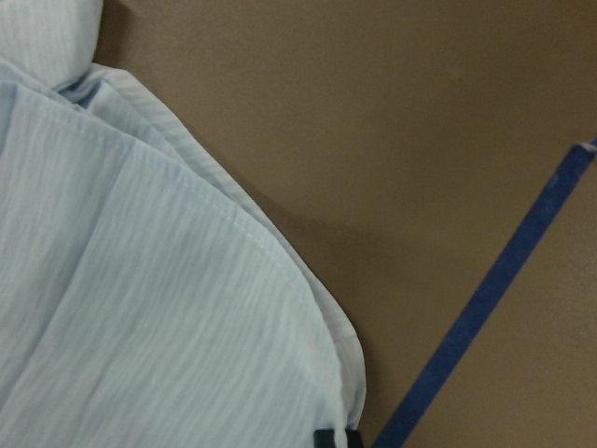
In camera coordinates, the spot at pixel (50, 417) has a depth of 18.4 cm.
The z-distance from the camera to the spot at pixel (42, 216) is 18.7 cm.
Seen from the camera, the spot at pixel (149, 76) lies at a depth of 18.7 cm.
